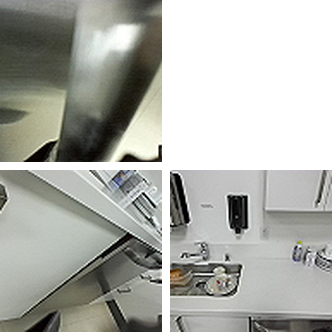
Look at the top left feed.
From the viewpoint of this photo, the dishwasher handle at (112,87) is 70 millimetres away.
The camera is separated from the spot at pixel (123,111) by 77 millimetres.
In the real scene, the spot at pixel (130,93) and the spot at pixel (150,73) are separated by 18 millimetres, point to point.
